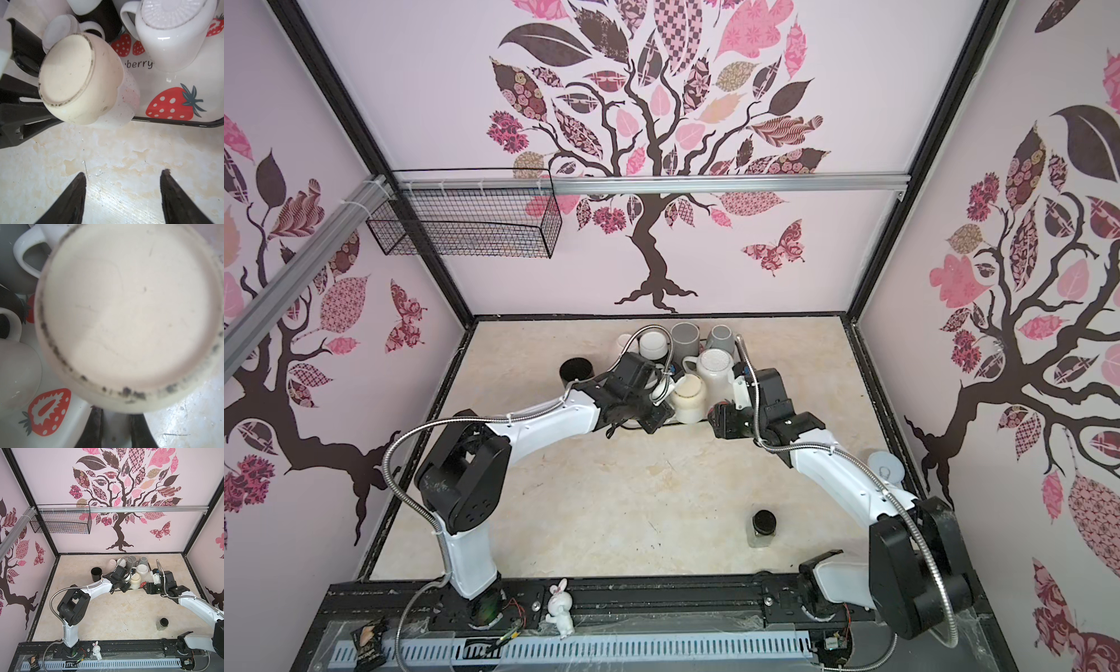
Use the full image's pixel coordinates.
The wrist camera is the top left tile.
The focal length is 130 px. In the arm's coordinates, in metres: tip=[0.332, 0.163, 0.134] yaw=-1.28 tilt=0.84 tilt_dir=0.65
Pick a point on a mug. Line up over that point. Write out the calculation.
Mug: at (74, 77)
Going straight down, the gripper lands at: (148, 162)
Gap right in the picture: about -0.036 m
Gap up in the picture: about 0.075 m
Picture right, in the arm's axes = (cos(yaw), sin(yaw)) = (cos(-1.28), sin(-1.28)) = (0.287, -0.958)
Picture up, in the arm's axes = (-sin(yaw), cos(yaw)) = (0.958, 0.287)
Move = gap right * picture right + gap up * picture up = -0.036 * (0.287, -0.958) + 0.075 * (0.958, 0.287) = (0.062, 0.056) m
New position = tip + move = (0.332, 0.163) + (0.062, 0.056) = (0.394, 0.219) m
Distance to move = sqrt(0.062^2 + 0.056^2) = 0.084 m
Already lined up (within 0.02 m)? 0.084 >= 0.02, so no
